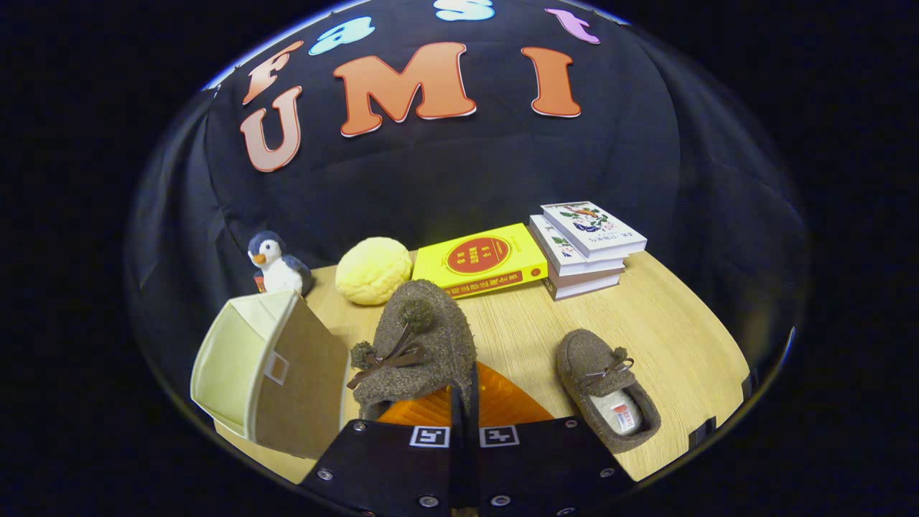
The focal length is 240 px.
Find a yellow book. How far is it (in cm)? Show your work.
Location: (492, 259)
Endpoints: (412, 278), (540, 248)
Size in the image = sqrt((540 - 412)^2 + (278 - 248)^2) = 131 px
Physical size: about 26.1 cm
Distance from the camera = focal length * physical size / size in the image = 240 * 26.1 / 131 = 47.8 cm
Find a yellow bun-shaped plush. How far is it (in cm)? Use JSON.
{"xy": [375, 266], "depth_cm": 42.0}
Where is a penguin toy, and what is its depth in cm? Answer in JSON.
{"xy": [285, 273], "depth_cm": 44.8}
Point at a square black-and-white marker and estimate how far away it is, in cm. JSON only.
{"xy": [428, 436], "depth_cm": 5.9}
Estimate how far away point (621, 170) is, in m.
0.585
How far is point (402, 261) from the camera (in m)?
0.456
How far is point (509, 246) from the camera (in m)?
0.473
